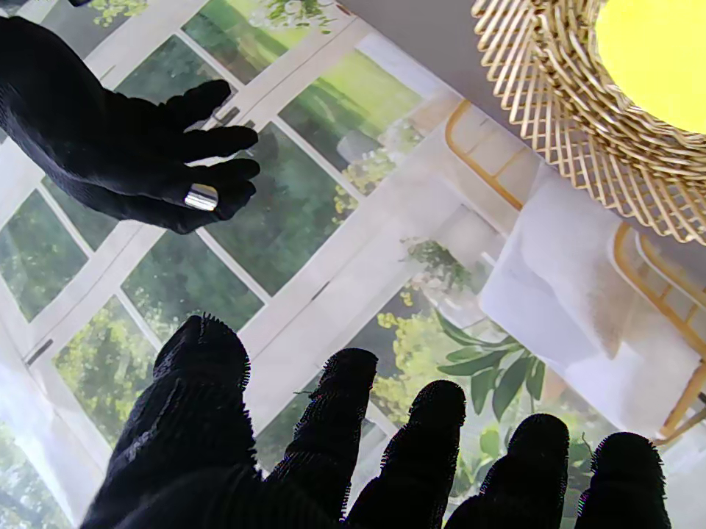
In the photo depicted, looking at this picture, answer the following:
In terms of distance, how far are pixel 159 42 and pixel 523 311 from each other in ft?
2.67

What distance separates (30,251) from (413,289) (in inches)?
27.45

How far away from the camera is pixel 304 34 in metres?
0.73

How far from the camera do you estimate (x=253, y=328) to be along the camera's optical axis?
609mm

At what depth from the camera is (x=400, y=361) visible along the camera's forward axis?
57.9 cm

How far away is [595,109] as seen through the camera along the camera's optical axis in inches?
12.73

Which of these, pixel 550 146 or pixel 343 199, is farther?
pixel 343 199

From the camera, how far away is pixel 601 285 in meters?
0.52

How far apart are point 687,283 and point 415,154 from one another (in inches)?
15.91

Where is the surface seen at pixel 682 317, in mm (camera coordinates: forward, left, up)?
(491, -426, -69)

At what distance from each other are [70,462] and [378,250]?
0.59 meters

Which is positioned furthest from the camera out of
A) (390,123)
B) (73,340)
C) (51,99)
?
(73,340)

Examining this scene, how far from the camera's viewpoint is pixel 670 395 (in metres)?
0.48

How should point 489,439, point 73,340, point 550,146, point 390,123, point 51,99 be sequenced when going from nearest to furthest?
point 51,99
point 550,146
point 489,439
point 390,123
point 73,340

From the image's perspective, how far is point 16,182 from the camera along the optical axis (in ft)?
2.63

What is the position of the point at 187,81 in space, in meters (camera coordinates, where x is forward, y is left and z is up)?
(0.755, 0.297, 0.330)

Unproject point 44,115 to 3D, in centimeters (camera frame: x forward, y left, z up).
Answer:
(20.0, 14.5, 7.0)

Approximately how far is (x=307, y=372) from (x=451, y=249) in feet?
0.91

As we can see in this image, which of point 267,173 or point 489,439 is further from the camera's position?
point 267,173

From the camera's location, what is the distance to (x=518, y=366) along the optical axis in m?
0.54

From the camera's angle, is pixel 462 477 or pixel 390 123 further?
pixel 390 123

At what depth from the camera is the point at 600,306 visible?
1.687 feet

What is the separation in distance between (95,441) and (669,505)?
82.8cm
